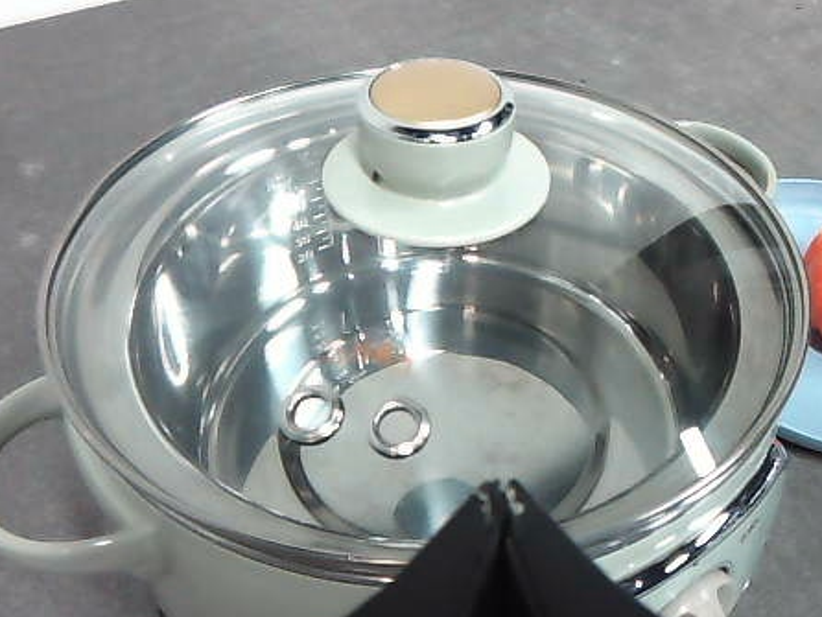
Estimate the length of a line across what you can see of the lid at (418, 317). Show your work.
True span ≈ 23.0 cm
Edges: (49, 361), (801, 273)
Span in the image = √((801 - 49)² + (361 - 273)²) = 757 px
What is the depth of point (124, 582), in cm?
34.9
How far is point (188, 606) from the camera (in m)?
0.257
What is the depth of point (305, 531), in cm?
20.9
